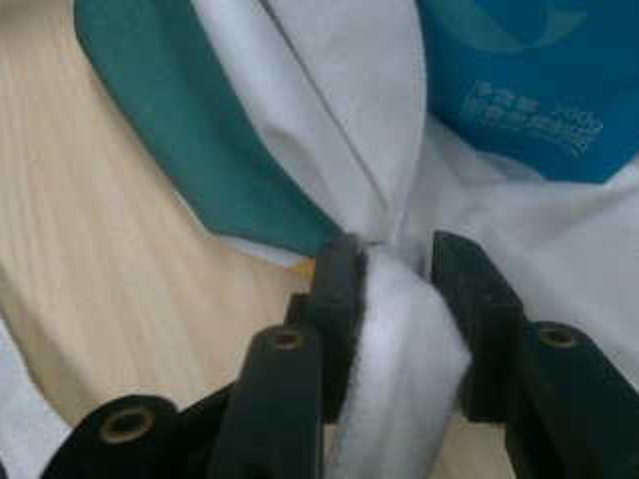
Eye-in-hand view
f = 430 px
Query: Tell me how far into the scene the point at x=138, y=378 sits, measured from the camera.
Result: ~145 millimetres
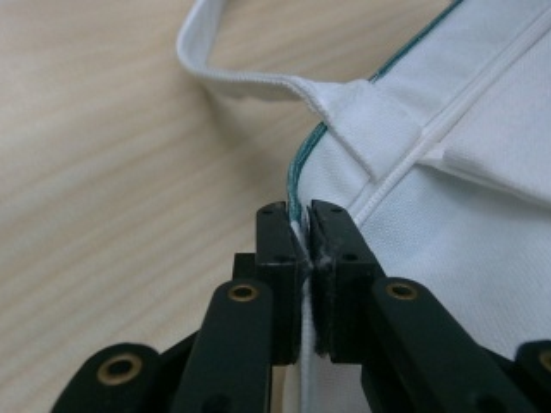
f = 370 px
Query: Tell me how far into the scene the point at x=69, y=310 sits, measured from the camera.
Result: ~115 millimetres
